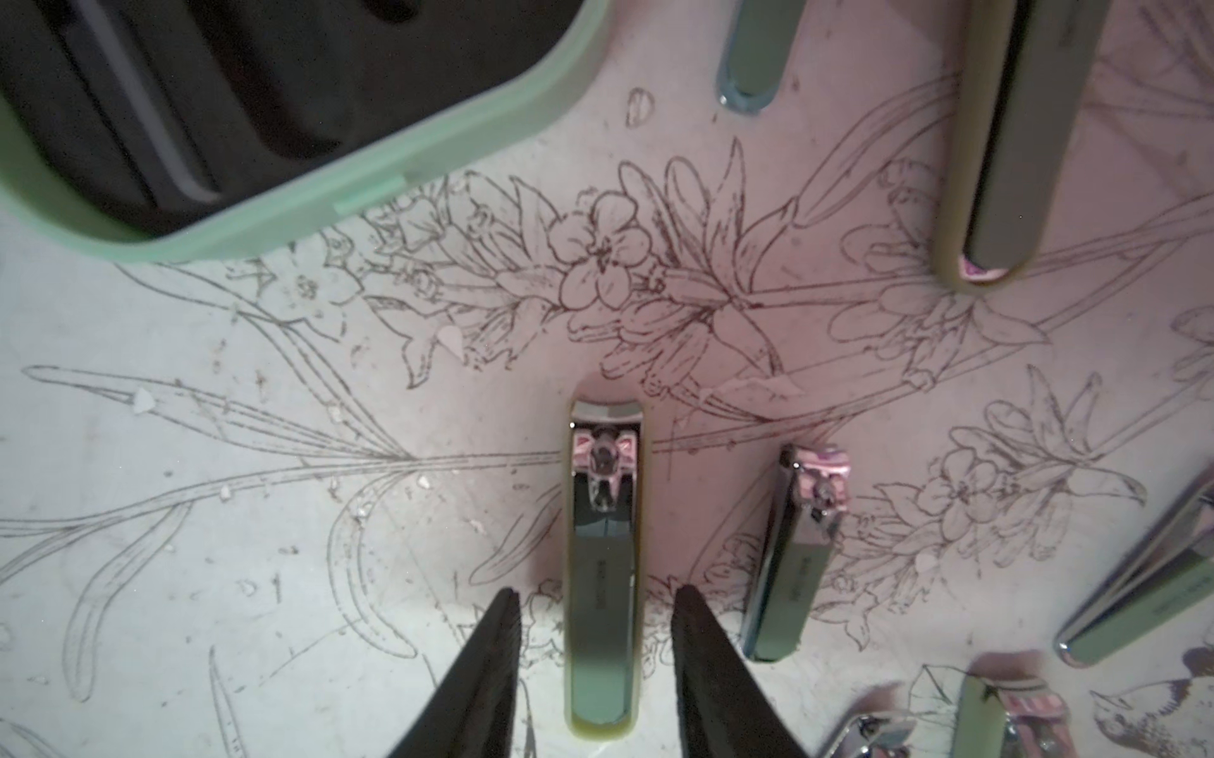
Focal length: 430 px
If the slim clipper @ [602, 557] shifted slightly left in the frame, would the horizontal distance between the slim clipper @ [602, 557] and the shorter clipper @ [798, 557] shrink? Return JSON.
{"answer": "no"}
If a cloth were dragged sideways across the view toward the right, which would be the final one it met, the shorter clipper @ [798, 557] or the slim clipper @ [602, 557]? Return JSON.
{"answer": "the shorter clipper"}
